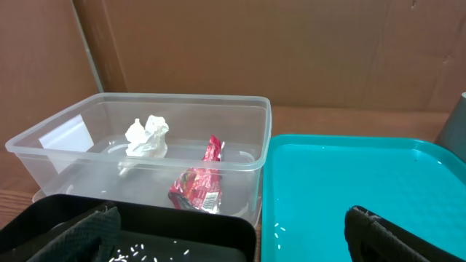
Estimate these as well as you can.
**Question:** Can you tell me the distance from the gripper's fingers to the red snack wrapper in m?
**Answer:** I estimate 0.194 m.

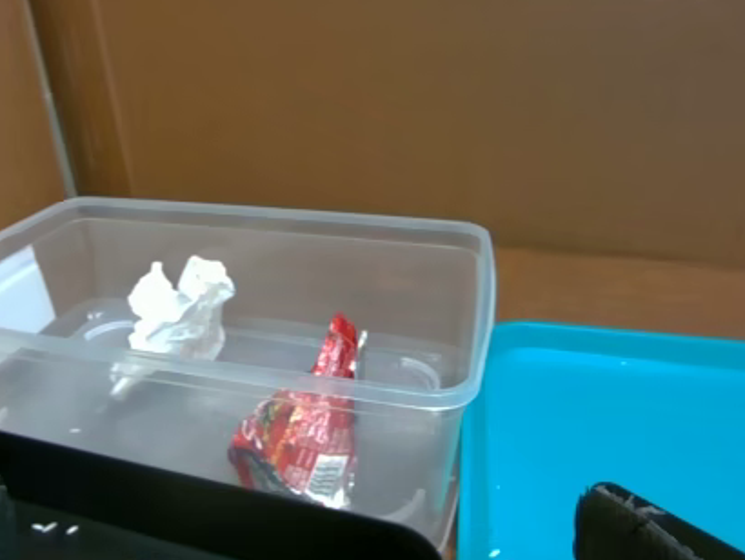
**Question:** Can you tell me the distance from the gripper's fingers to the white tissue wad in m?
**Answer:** I estimate 0.279 m.

